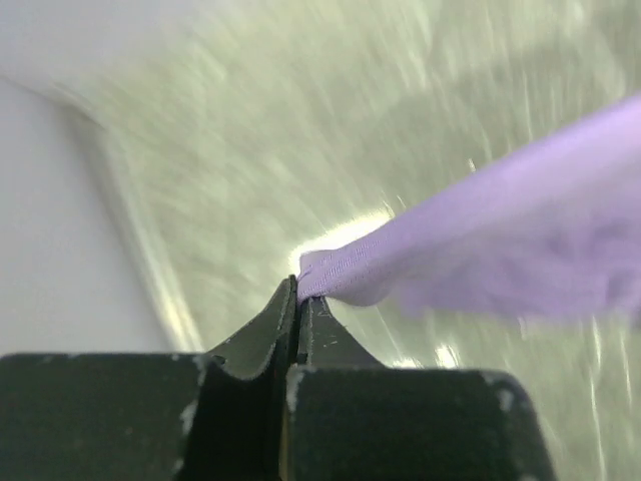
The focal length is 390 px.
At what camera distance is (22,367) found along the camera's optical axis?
33 millimetres

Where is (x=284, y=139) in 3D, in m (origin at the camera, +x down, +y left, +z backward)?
(-0.104, 0.034, -0.396)

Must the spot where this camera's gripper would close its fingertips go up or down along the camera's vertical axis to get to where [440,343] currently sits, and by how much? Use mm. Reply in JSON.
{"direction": "down", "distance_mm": 77}

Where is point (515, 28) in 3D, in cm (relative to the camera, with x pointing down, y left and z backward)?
(-19.9, -18.2, -35.9)

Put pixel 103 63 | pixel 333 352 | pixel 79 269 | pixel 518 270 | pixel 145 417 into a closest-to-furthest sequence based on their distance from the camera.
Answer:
pixel 145 417
pixel 333 352
pixel 518 270
pixel 79 269
pixel 103 63

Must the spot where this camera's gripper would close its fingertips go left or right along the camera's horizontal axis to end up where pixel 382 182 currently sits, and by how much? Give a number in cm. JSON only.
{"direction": "right", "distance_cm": 6.7}

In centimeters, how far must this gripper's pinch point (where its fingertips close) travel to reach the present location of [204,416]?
11.2

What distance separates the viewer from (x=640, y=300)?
1.108ft

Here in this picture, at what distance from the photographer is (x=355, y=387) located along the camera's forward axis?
0.032 m

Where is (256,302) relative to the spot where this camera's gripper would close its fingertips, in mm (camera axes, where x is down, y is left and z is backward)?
(43, 58, -252)

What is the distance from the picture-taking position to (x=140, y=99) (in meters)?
0.424

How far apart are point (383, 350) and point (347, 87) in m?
0.259

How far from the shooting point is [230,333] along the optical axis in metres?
0.406

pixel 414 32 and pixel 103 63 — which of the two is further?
pixel 103 63

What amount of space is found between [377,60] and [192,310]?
31.5cm

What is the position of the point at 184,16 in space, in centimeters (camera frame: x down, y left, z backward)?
(-24.2, 14.3, -41.5)

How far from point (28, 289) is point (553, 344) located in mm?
460

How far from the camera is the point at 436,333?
14.62 inches

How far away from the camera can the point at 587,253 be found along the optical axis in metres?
0.337

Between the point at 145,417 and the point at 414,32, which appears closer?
the point at 145,417

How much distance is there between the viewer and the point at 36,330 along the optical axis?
31.4 cm

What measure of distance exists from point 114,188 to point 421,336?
363 mm

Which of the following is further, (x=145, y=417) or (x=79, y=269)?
(x=79, y=269)

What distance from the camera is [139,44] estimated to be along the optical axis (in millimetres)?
422

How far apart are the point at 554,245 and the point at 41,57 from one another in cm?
53.0

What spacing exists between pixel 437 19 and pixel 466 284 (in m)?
0.253

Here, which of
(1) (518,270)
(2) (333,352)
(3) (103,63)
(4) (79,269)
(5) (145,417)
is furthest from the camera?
(3) (103,63)
